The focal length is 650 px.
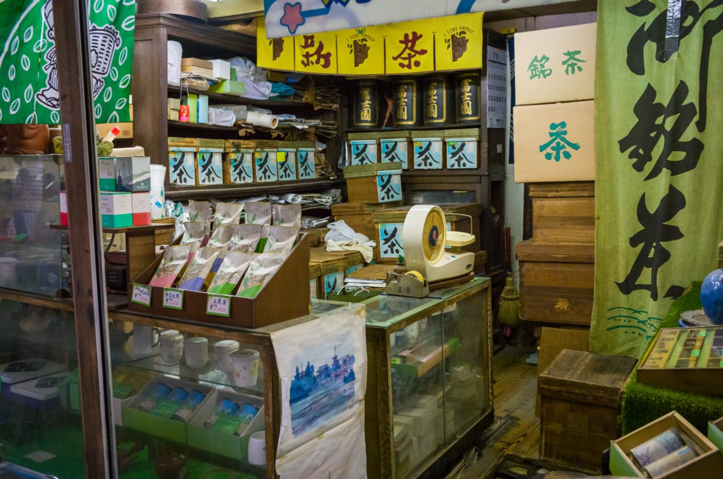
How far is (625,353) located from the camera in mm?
3555

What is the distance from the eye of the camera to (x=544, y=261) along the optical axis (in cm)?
398

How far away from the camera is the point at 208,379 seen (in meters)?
2.66

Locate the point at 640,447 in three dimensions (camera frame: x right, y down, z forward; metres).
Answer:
(0.64, 0.48, 1.49)

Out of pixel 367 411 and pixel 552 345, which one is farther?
pixel 552 345

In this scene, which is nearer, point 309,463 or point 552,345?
point 309,463

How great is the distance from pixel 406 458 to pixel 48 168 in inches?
82.3

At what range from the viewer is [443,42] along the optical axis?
18.7ft

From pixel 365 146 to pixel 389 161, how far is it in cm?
28

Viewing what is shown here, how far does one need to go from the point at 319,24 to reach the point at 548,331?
2364mm

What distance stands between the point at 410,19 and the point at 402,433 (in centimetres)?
185

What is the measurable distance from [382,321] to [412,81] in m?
3.93

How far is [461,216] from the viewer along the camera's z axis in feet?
17.4

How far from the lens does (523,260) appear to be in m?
4.04

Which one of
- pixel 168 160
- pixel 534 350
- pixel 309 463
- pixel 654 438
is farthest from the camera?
pixel 534 350

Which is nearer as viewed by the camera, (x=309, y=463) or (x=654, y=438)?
(x=654, y=438)

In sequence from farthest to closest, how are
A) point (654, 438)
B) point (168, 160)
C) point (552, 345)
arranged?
point (168, 160) > point (552, 345) > point (654, 438)

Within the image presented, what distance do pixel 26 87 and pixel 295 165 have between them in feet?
11.3

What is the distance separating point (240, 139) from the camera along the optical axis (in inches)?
234

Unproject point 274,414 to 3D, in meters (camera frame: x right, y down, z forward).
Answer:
(-0.31, 0.62, 2.34)

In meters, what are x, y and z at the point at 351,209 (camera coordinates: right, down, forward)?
(-0.09, -0.27, 5.71)

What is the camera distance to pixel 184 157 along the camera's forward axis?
4957mm

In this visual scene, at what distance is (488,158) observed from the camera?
6086 millimetres
